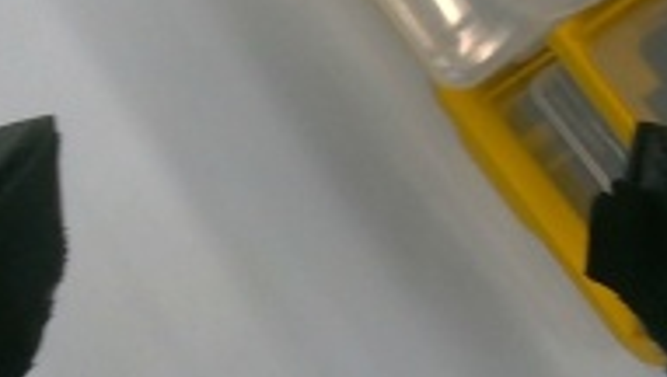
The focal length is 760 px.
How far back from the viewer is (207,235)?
1.164ft

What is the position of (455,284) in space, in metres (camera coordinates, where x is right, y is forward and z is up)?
(0.056, 0.369, -0.044)

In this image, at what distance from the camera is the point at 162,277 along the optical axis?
349mm

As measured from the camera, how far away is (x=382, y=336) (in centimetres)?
36.1

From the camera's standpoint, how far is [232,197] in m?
0.358

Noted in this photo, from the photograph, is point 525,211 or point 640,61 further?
point 525,211

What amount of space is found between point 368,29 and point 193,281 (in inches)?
5.89

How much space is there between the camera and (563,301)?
0.375 metres

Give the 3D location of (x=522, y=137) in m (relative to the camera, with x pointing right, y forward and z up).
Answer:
(0.083, 0.349, 0.023)

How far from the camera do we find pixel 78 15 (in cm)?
35.7

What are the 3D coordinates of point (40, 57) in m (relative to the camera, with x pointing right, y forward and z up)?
(-0.143, 0.352, 0.063)

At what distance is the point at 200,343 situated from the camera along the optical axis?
0.349m

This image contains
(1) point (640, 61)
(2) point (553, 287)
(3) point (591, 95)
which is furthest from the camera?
(2) point (553, 287)

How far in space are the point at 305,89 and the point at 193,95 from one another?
5.5 centimetres

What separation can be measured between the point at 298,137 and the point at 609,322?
16.6cm

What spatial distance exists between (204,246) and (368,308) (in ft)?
0.268

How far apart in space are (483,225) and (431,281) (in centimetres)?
3.7

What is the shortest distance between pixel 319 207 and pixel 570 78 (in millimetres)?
137

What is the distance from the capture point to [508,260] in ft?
1.227

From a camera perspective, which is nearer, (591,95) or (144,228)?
(591,95)

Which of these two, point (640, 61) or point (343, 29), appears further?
point (343, 29)

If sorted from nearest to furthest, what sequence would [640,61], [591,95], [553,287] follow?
[640,61] < [591,95] < [553,287]

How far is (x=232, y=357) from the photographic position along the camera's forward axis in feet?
1.148
